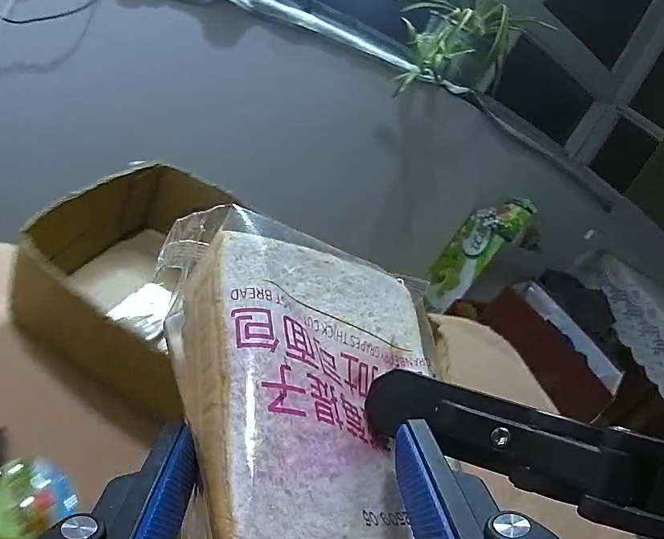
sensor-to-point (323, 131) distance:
78 cm
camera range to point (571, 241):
121 cm
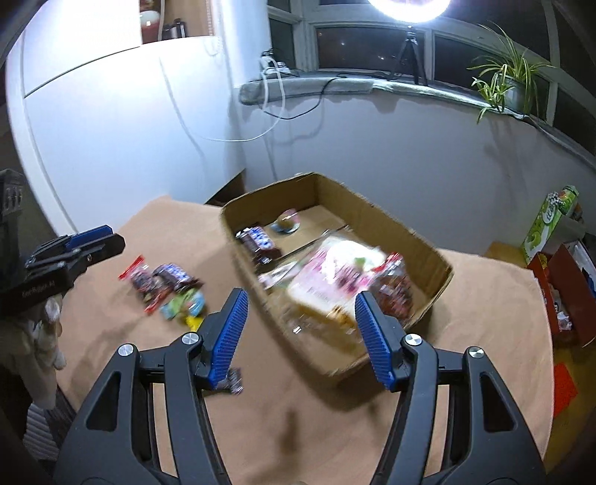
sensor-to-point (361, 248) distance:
26 cm
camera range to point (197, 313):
24 cm
